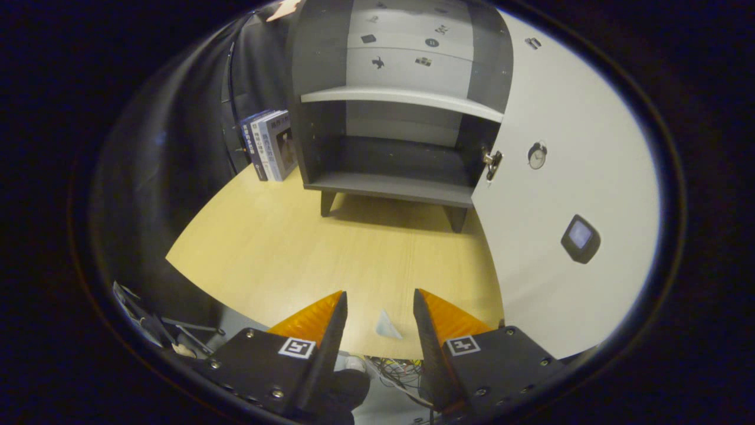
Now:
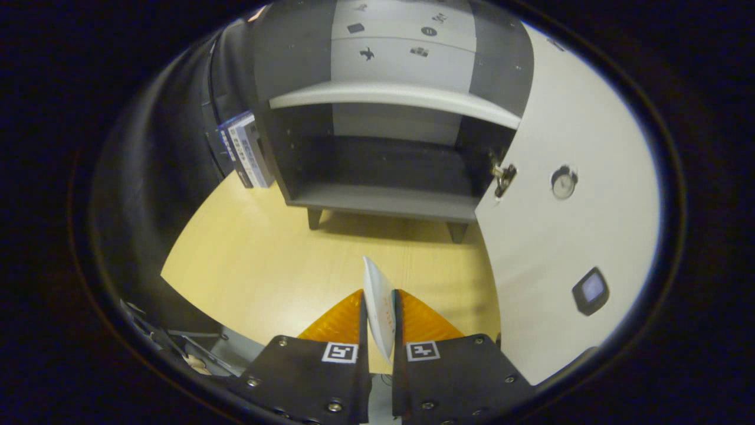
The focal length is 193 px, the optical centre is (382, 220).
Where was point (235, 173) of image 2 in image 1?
[251, 166]
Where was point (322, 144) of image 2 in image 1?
[336, 141]
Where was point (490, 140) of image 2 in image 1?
[482, 137]
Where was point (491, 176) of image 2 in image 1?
[483, 164]
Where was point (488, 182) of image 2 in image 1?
[481, 171]
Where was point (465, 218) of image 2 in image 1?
[463, 202]
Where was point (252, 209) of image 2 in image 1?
[265, 200]
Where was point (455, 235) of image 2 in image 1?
[454, 225]
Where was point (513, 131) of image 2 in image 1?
[498, 124]
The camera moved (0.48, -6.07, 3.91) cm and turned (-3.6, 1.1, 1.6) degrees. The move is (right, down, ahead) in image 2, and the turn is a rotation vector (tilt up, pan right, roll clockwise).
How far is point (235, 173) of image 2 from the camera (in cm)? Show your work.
Match in image 1: (251, 166)
Lens distortion: too large to triangulate
Depth by eye ≈ 58.2 cm
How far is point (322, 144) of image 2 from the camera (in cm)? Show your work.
Match in image 1: (336, 141)
Lens distortion: too large to triangulate
Depth by eye ≈ 40.6 cm
